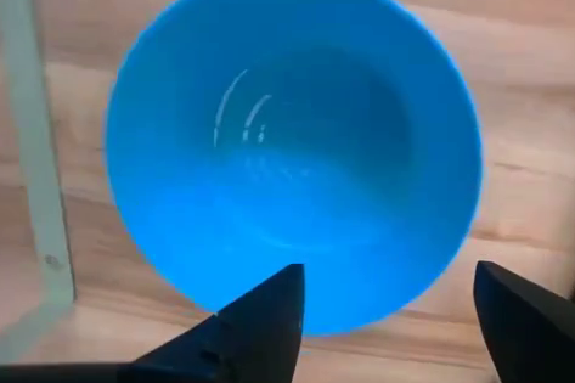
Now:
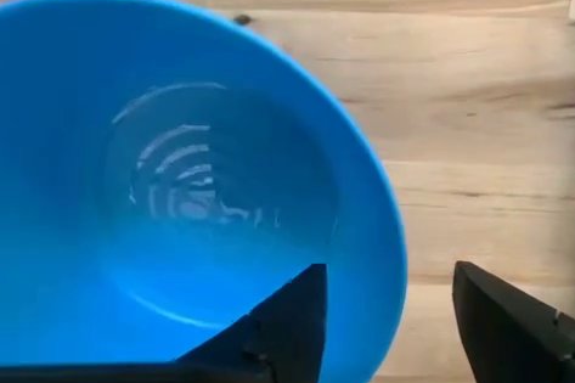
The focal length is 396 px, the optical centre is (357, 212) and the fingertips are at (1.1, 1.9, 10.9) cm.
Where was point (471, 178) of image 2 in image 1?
[510, 153]
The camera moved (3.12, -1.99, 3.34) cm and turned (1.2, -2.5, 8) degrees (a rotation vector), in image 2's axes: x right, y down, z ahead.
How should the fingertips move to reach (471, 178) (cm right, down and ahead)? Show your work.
Match in image 1: (510, 153)
Lens distortion: small
With the camera's turn undone = (510, 153) rotated by (-1.2, 2.5, -8) degrees = (520, 138)
Shift in x = 520 − 471 = 49 px
Pixels from centre = 520 − 357 = 163 px
Depth = (focal length × move right − pixels from centre × move ahead) ÷ shift = (396 × 3.12 − 163 × 3.34) ÷ 49 = (1235.52 − 544.42) ÷ 49 = 691.1 ÷ 49 = 14.1 cm
Right of the camera = (x − centre x) × depth ÷ focal length = (471 − 357) × 14.1 ÷ 396 = 4.1 cm
Down from the camera = (y − centre y) × depth ÷ focal length = (178 − 212) × 14.1 ÷ 396 = -1.2 cm
From the fingertips = (right, down, depth) − fingertips = (4.1, -1.2, 14.1) − (1.1, 1.9, 10.9) = (3.0, -3.1, 3.2) cm
Would the fingertips close on that exact spot? no
